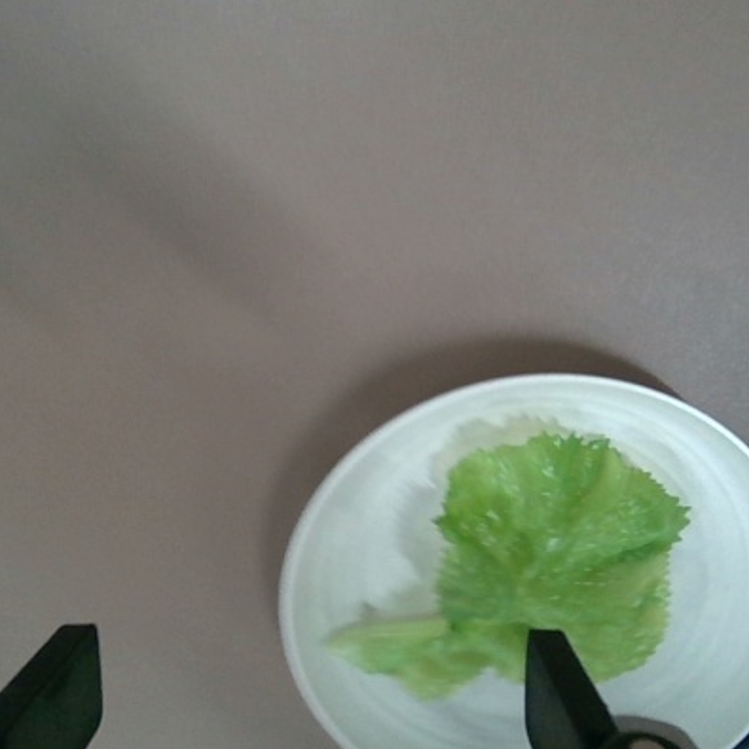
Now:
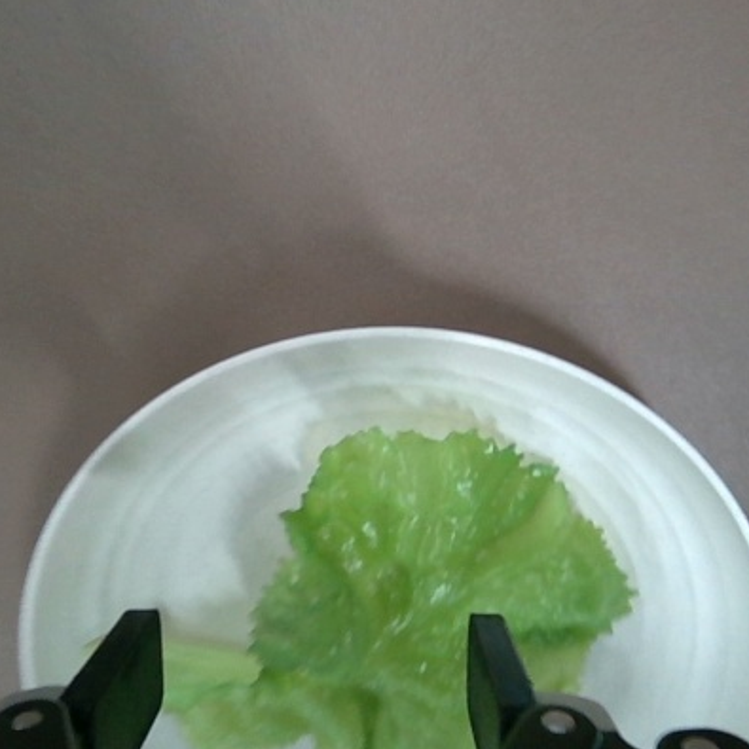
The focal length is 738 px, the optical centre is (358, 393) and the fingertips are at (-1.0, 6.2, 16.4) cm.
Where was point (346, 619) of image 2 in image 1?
[494, 577]
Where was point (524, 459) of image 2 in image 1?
[584, 440]
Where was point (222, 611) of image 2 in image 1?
[408, 595]
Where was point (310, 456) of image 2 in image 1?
[439, 477]
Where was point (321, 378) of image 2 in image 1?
[434, 425]
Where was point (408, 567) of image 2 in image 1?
[526, 533]
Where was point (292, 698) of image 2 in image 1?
[473, 640]
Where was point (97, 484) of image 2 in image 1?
[308, 537]
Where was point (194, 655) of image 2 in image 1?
[397, 629]
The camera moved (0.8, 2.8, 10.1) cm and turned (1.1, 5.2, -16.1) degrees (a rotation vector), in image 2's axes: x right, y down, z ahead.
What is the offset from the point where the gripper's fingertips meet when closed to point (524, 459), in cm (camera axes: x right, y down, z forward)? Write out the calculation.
Match in image 1: (584, 440)
Lens distortion: small
With the camera's turn undone = (584, 440) rotated by (-1.1, -5.2, 16.1) degrees = (491, 503)
Shift in y = 503 − 459 = 44 px
Pixels from centre = 503 − 393 = 110 px
Depth = (focal length × move down − pixels from centre × move ahead) ÷ shift = (738 × 2.8 − 110 × 10.1) ÷ 44 = (2066.4 − 1111) ÷ 44 = 955.4 ÷ 44 = 21.7 cm
Right of the camera = (x − centre x) × depth ÷ focal length = (524 − 358) × 21.7 ÷ 738 = 4.9 cm
Down from the camera = (y − centre y) × depth ÷ focal length = (459 − 393) × 21.7 ÷ 738 = 1.9 cm
From the fingertips = (right, down, depth) − fingertips = (4.9, 1.9, 21.7) − (-1.0, 6.2, 16.4) = (5.9, -4.3, 5.3) cm
Between the fingers? no
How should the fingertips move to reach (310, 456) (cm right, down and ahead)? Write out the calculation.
Match in image 1: (439, 477)
Lens distortion: small
With the camera's turn undone = (439, 477) rotated by (-1.1, -5.2, 16.1) degrees = (344, 501)
Shift in y = 501 − 456 = 45 px
Pixels from centre = 501 − 393 = 108 px
Depth = (focal length × move down − pixels from centre × move ahead) ÷ shift = (738 × 2.8 − 108 × 10.1) ÷ 45 = (2066.4 − 1090.8) ÷ 45 = 975.6 ÷ 45 = 21.7 cm
Right of the camera = (x − centre x) × depth ÷ focal length = (310 − 358) × 21.7 ÷ 738 = -1.4 cm
Down from the camera = (y − centre y) × depth ÷ focal length = (456 − 393) × 21.7 ÷ 738 = 1.9 cm
From the fingertips = (right, down, depth) − fingertips = (-1.4, 1.9, 21.7) − (-1.0, 6.2, 16.4) = (-0.4, -4.3, 5.3) cm
Between the fingers? no
